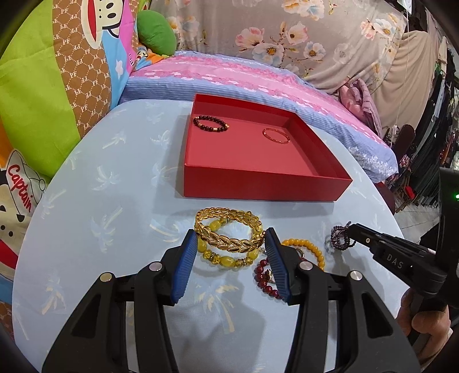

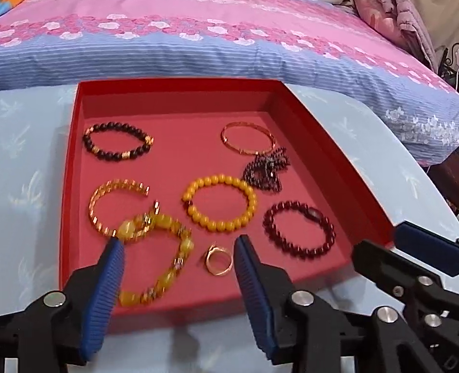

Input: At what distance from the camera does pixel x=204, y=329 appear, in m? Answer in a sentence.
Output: I'd estimate 0.183 meters.
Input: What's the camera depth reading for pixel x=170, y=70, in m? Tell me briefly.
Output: Roughly 0.418 meters.
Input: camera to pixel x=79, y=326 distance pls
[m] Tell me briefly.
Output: Looks like 0.067 meters.
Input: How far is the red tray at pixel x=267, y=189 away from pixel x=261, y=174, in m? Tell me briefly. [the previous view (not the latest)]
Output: About 0.029 meters.
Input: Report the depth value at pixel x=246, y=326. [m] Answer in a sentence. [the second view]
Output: It's roughly 0.190 meters from the lens.
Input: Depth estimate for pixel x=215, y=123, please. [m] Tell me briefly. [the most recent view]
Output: 0.335 meters from the camera.
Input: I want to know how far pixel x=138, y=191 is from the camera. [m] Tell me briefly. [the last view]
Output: 0.245 meters or so.
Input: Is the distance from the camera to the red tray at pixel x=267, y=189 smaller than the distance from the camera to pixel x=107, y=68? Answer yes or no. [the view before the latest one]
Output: Yes.
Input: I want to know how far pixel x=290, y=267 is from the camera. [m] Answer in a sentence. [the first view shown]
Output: It's about 0.077 meters away.
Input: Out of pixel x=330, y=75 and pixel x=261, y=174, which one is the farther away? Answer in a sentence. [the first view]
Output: Pixel x=330, y=75 is the more distant one.
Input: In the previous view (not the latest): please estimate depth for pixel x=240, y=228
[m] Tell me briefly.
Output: About 0.191 meters.
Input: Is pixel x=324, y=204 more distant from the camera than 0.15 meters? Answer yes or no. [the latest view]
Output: Yes.
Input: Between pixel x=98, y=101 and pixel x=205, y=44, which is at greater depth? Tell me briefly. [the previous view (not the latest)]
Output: Probably pixel x=205, y=44.
